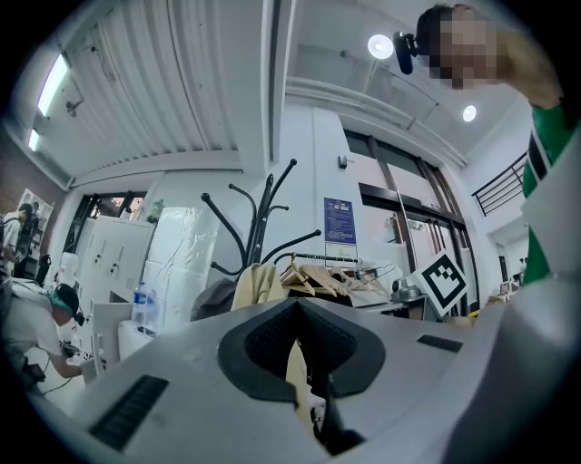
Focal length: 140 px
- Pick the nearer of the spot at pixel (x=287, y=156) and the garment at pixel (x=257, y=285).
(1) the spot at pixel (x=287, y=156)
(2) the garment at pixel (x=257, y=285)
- 2
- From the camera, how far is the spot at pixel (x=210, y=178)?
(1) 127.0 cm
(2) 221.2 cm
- 1
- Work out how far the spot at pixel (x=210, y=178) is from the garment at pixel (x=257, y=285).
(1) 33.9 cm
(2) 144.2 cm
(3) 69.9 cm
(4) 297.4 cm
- 2
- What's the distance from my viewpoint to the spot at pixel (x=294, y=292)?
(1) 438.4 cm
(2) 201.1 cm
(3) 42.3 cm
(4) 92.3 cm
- 4
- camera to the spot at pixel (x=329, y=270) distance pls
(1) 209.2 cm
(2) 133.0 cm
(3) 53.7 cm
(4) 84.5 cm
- 4
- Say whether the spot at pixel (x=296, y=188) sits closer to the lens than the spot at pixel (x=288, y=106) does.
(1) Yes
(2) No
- 1
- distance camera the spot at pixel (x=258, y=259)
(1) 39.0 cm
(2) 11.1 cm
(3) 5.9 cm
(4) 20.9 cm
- 1
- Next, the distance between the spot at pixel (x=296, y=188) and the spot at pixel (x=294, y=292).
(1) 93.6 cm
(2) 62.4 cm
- 1
